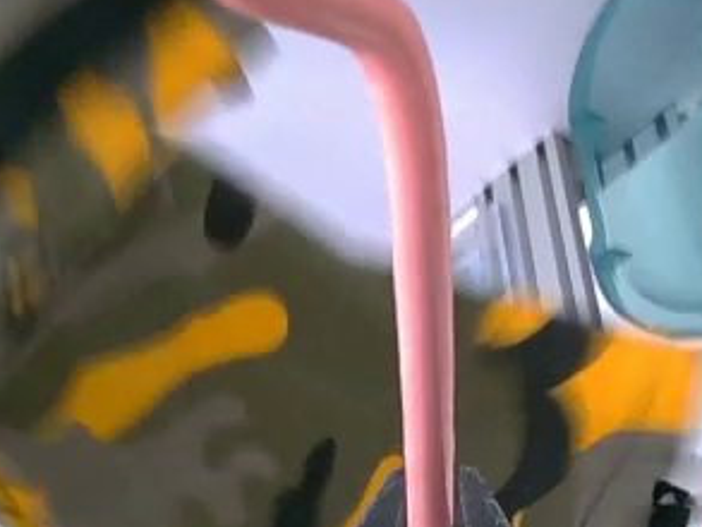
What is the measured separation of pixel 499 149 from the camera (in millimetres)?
721

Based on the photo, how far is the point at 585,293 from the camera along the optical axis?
612mm

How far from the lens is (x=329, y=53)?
2.120 ft

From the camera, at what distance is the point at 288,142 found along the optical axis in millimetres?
711

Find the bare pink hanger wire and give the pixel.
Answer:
[425, 257]

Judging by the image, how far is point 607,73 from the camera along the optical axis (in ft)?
1.829

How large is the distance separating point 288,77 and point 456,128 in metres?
0.129

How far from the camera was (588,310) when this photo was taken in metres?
0.604

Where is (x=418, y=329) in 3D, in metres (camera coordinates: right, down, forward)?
(0.005, 0.005, 0.068)

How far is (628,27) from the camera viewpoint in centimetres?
55.7

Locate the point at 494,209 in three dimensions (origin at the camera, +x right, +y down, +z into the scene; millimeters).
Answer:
(113, -41, 733)

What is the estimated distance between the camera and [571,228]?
64.8cm
